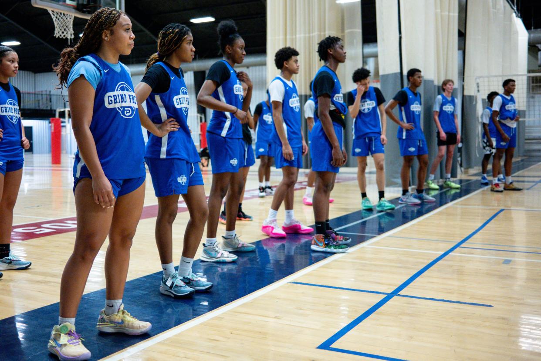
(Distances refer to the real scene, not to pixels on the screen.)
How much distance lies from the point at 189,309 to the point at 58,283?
1.14 meters

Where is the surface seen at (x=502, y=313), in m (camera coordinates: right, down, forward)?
(1.25, 0.72, 2.69)

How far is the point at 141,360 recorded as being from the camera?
213 cm

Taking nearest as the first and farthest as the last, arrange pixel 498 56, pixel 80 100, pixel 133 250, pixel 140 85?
1. pixel 80 100
2. pixel 140 85
3. pixel 133 250
4. pixel 498 56

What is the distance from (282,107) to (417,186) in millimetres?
3607

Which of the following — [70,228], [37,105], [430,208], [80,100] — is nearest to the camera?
[80,100]

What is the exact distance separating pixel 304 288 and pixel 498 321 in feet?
3.75

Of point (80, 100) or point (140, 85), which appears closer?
point (80, 100)

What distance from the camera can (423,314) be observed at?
2.70 m

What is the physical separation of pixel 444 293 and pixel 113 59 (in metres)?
2.32

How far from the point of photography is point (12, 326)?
8.30 feet

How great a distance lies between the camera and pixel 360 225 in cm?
555

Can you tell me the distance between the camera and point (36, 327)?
2.52 meters

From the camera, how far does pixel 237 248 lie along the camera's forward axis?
4.28 meters

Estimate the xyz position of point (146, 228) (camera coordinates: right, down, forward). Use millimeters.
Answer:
(-1373, 528, 5539)

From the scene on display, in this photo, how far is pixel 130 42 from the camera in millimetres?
2299

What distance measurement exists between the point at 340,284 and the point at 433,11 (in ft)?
24.3

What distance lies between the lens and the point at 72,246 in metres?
4.62

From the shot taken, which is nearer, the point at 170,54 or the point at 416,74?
the point at 170,54

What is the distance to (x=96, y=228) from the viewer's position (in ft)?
7.02

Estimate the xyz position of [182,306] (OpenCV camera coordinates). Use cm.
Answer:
(-50, 72, 287)

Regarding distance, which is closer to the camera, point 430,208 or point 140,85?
point 140,85

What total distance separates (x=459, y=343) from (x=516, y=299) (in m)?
0.87
